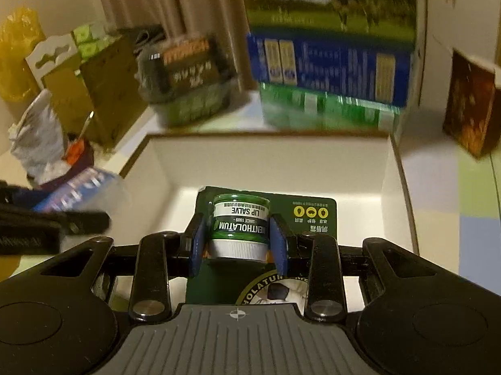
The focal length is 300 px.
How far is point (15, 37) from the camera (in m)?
1.139
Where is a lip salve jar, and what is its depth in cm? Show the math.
Location: (239, 227)
Opposite edges: (211, 224), (268, 229)
Size in the image = √((268 − 211)² + (229 − 224)²) = 57 px
Actual size ≈ 2.4 cm
Distance = focal length × actual size ÷ size in the image = 300 × 2.4 ÷ 57 = 12.6 cm
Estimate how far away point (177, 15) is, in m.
1.519
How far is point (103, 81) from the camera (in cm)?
117.9
